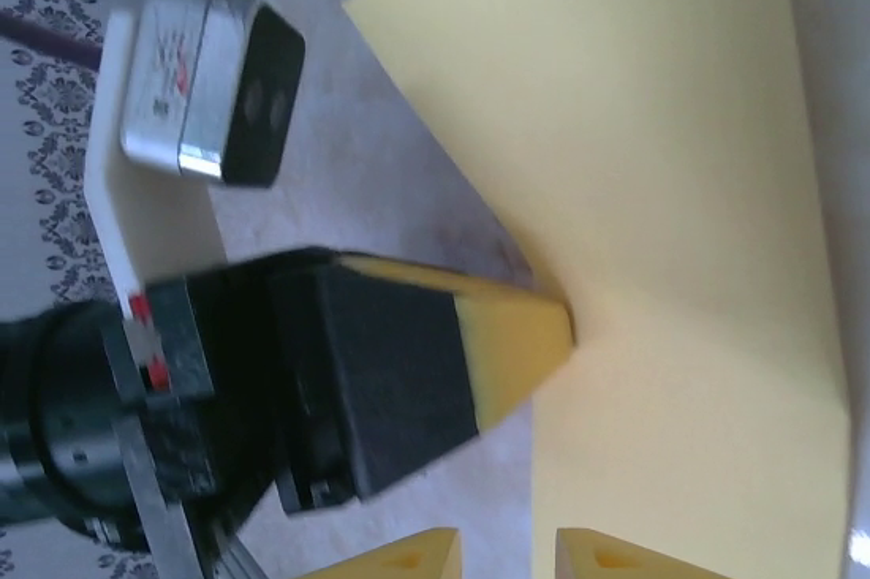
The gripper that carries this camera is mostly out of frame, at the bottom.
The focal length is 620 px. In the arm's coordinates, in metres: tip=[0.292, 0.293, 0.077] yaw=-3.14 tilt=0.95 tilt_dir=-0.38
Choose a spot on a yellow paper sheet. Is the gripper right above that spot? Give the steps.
Yellow paper sheet: pixel (606, 81)
Spot straight below the gripper: (756, 455)
Gap right in the image ~ -0.043 m
Gap up in the image ~ 0.085 m
Image right, in the arm's axes = (cos(yaw), sin(yaw)) = (cos(-3.14), sin(-3.14)) = (-1.000, -0.002)
Image up, in the arm's axes = (-sin(yaw), cos(yaw)) = (0.002, -1.000)
Move = gap right * image right + gap up * image up = -0.043 * (-1.000, -0.002) + 0.085 * (0.002, -1.000) = (0.043, -0.085) m
Goal = tip + move = (0.292, 0.293) + (0.043, -0.085) = (0.335, 0.208) m
Distance to move = sqrt(0.043**2 + (-0.085)**2) = 0.095 m
Lined up (within 0.02 m)? 0.095 >= 0.02, so no
